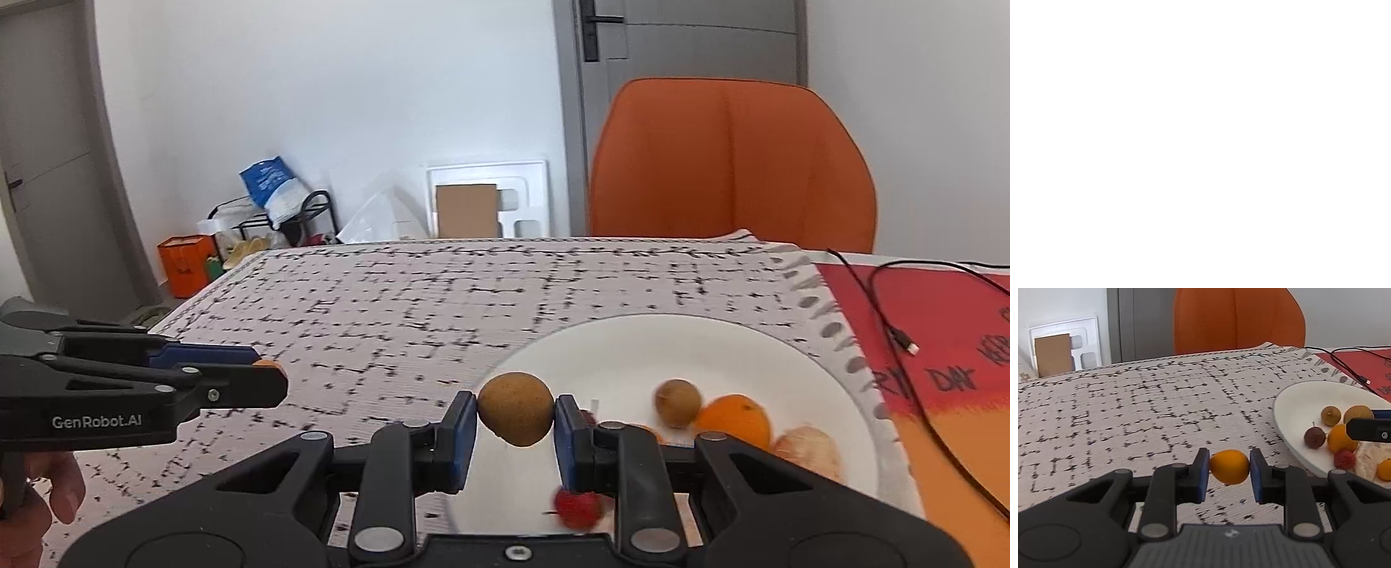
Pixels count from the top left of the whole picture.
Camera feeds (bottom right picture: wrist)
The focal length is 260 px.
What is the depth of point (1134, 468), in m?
0.236
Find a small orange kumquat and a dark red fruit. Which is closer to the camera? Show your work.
Small orange kumquat: pixel (1230, 466), depth ≈ 13.3 cm
Dark red fruit: pixel (1314, 437), depth ≈ 27.6 cm
Comparison: 13.3 < 27.6
Closer: small orange kumquat
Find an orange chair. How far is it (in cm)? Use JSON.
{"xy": [1237, 313], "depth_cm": 80.4}
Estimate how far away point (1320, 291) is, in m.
1.087
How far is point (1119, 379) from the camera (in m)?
0.386
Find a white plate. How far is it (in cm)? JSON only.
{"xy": [1289, 404], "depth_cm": 32.0}
